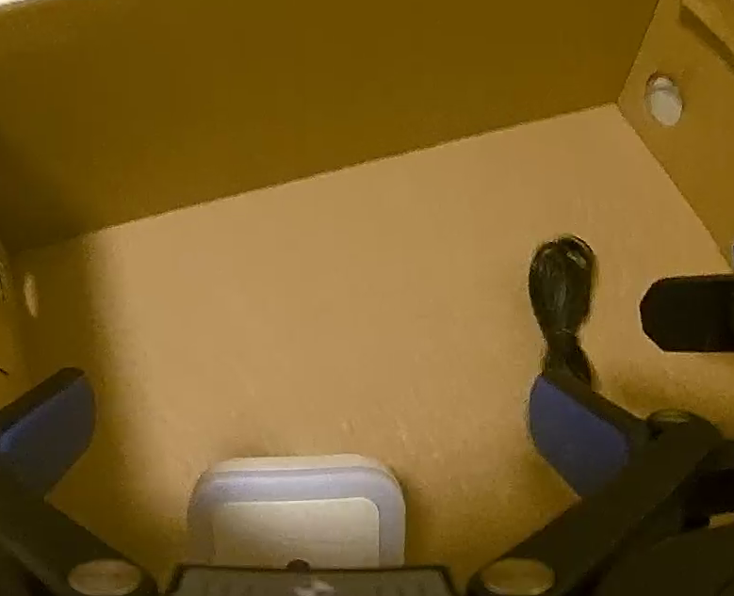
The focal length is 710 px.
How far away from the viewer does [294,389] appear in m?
0.276

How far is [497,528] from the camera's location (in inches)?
10.07

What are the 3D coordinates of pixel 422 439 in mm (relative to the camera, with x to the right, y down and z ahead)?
(22, 55, 271)

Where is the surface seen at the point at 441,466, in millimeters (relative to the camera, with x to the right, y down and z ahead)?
(29, 65, 266)

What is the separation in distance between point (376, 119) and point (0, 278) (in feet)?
0.577

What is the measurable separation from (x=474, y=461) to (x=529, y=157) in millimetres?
162

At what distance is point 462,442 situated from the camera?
272 millimetres

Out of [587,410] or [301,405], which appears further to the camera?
[301,405]

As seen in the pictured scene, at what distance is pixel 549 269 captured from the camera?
304mm

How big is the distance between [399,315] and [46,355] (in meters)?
0.148

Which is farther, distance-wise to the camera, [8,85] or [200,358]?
[200,358]

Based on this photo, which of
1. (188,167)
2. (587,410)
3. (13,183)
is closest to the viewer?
(587,410)

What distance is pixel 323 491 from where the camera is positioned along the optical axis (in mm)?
203

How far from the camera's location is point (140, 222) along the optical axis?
0.991ft

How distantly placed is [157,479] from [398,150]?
18.8 centimetres

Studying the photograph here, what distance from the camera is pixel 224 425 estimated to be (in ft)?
0.868

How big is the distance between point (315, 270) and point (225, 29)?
0.112 metres

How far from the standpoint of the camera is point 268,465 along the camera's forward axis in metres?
0.207

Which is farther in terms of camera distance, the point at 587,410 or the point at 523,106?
the point at 523,106

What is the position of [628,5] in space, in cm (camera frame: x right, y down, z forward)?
(13.0, -13.8, 30.5)

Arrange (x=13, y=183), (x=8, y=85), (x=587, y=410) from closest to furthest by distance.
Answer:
(x=587, y=410), (x=8, y=85), (x=13, y=183)

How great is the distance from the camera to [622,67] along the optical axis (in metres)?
0.349

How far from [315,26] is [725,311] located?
0.178 meters
